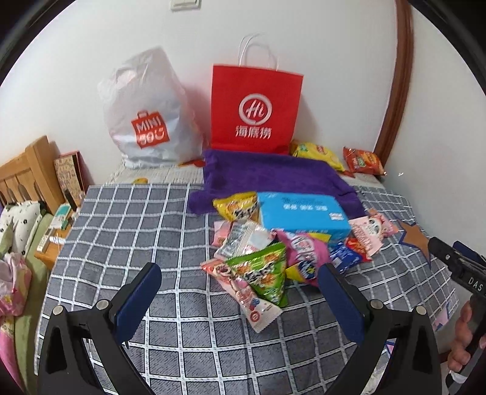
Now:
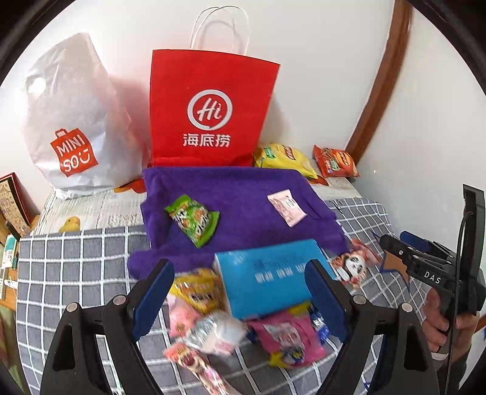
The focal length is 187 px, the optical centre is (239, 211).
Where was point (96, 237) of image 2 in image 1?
[162, 188]
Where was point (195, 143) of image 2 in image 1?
[244, 134]
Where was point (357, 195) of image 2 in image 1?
[381, 187]
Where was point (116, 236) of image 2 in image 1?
[179, 188]
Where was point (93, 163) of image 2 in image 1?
[165, 140]
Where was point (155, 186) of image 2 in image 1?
[213, 158]
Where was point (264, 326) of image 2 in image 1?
[286, 234]
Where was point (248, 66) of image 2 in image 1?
[280, 77]
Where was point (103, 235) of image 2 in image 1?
[169, 187]
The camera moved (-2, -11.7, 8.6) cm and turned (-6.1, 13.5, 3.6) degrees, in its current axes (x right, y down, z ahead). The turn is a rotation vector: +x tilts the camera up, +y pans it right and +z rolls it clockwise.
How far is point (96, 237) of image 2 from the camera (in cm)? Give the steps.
In image 1: (162, 188)
Lens distortion: too large to triangulate
Estimated depth ≈ 23.6 cm
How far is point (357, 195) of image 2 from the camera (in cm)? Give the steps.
In image 1: (381, 187)
Lens distortion: too large to triangulate
Estimated depth ≈ 51.3 cm
